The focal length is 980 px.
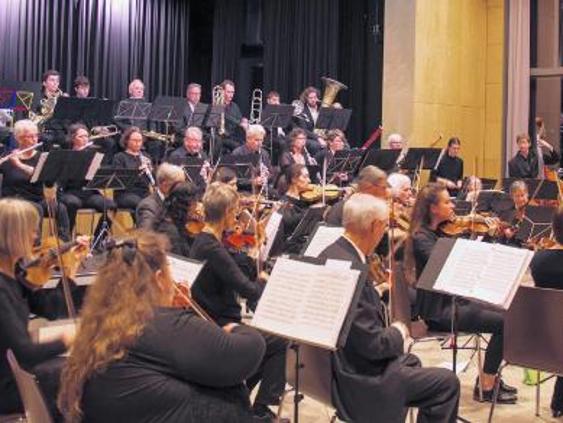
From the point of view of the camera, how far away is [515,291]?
4354 mm

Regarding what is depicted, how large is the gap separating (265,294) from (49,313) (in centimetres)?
94

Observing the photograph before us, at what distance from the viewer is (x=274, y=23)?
15.4 m

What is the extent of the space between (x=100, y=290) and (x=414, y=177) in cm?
853

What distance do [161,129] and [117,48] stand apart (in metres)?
3.61

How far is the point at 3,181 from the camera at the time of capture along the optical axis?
320 inches

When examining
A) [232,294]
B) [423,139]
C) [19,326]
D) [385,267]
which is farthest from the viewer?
[423,139]

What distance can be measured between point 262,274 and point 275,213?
97 cm

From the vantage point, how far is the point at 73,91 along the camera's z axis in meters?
14.3

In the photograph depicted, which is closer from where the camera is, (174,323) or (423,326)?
(174,323)

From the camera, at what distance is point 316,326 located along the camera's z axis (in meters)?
3.32

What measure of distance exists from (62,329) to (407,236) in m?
2.50

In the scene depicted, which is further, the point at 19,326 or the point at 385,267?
the point at 385,267

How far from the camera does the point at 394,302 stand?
4.65m

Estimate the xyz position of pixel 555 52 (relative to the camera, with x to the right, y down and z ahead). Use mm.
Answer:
(3786, -2193, 13461)

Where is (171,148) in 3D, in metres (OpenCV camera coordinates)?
(-1.26, -0.72, 11.23)

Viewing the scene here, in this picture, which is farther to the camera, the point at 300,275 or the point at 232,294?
the point at 232,294

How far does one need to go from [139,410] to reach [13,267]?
0.95 meters

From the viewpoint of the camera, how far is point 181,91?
1600cm

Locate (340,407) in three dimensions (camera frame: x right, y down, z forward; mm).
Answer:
(227, 749, 3726)

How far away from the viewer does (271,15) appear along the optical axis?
50.4ft

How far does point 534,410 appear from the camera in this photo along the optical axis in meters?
5.27

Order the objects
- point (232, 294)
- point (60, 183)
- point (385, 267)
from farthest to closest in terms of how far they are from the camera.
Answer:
point (60, 183) → point (385, 267) → point (232, 294)
